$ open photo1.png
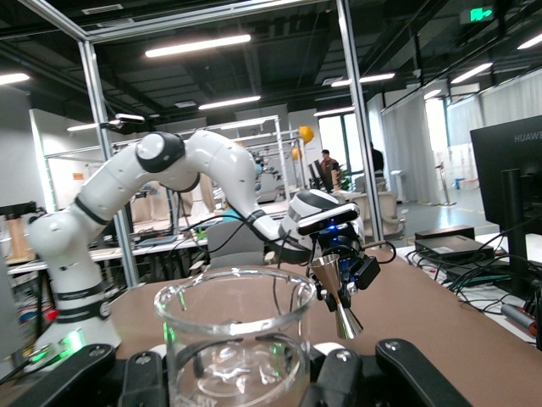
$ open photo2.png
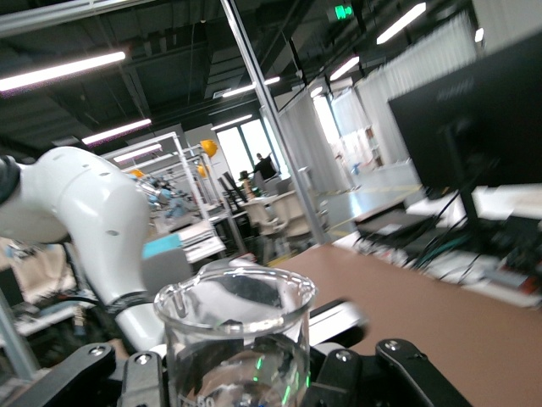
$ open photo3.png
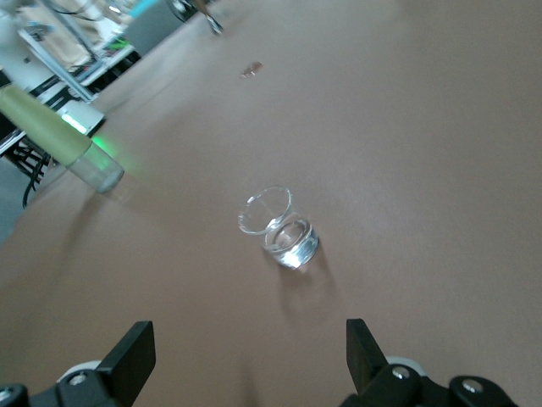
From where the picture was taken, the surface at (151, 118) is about 86.4 centimeters away.
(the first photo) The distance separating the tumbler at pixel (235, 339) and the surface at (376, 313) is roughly 86.2 centimeters.
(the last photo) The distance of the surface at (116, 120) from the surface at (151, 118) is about 28.3 centimeters.
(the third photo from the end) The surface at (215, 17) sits 142.2 centimeters from the camera.
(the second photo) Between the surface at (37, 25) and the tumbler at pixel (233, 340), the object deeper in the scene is the surface at (37, 25).
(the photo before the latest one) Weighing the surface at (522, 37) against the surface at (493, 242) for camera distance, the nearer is the surface at (522, 37).
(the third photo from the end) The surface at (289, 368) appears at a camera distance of 9.9 centimeters.
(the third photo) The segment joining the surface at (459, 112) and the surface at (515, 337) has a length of 20.6 centimeters.
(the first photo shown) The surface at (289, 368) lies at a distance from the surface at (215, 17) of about 160.2 centimeters.
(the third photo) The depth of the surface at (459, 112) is 30.5 centimeters.
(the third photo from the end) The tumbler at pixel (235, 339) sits 9.6 centimeters from the camera.
